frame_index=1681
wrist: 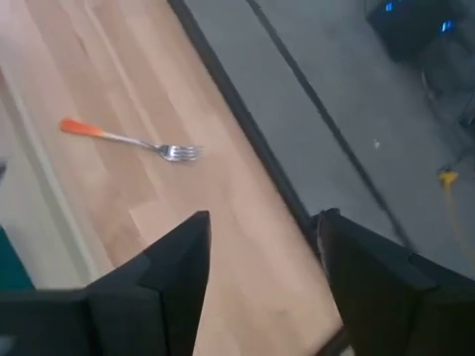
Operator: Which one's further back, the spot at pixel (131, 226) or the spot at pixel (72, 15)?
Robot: The spot at pixel (72, 15)
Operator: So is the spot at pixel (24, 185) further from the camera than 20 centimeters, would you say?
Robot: Yes
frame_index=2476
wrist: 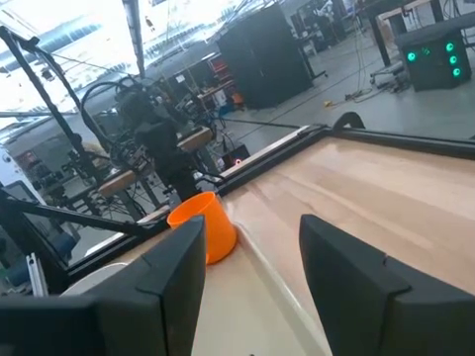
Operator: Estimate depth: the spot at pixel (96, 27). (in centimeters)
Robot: ~437.3 centimeters
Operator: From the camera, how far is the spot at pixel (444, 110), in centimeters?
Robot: ~269.6 centimeters
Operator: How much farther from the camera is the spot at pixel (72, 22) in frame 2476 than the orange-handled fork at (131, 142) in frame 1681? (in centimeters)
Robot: 376.6 centimeters
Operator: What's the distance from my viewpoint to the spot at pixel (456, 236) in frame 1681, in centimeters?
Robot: ~225.4 centimeters
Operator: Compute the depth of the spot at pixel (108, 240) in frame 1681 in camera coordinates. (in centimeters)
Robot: ~41.5 centimeters
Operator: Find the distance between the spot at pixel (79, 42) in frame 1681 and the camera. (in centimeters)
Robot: ~49.7 centimeters
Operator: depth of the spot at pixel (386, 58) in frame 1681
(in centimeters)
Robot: ~267.8 centimeters
